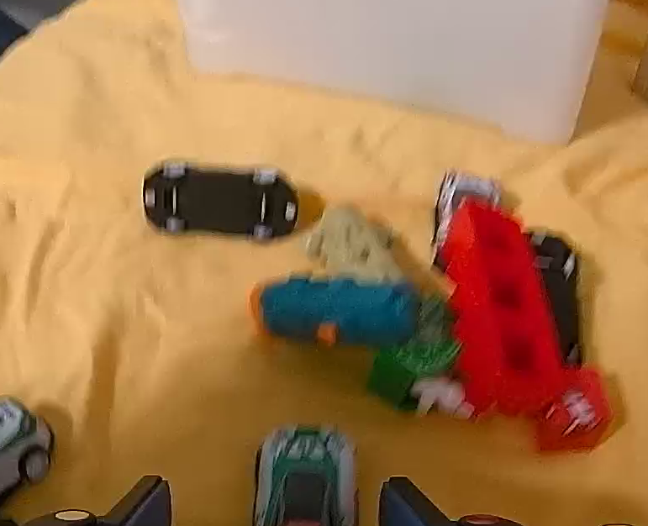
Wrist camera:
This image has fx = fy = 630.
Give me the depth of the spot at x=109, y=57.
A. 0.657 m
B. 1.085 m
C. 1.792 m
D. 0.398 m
D
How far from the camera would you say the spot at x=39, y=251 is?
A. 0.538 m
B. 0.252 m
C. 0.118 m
B
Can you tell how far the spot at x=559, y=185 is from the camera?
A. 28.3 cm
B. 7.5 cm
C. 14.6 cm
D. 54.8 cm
A
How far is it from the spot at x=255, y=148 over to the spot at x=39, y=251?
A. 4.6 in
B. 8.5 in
A
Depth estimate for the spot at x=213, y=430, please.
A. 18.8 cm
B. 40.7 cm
A
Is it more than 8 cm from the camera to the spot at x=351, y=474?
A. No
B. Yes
B
